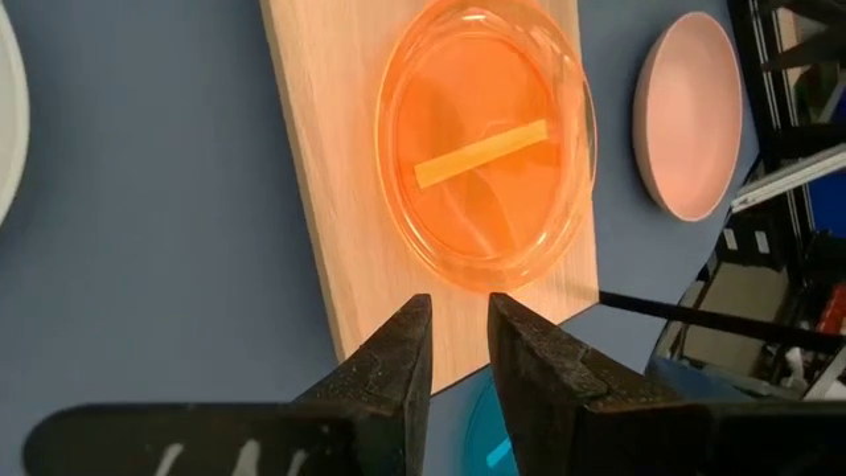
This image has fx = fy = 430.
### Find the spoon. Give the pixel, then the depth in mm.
I can't tell, because I don't see any spoon.

### At which pixel can you see the translucent orange plate, and how far away, in mm?
<456, 99>, 221 mm

